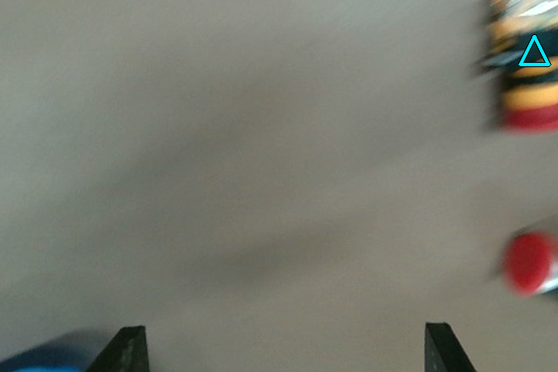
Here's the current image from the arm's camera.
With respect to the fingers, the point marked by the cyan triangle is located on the right.
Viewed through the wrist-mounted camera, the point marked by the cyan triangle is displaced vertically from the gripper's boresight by 10.7 cm up.
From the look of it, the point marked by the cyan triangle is 23.7 cm from the camera.
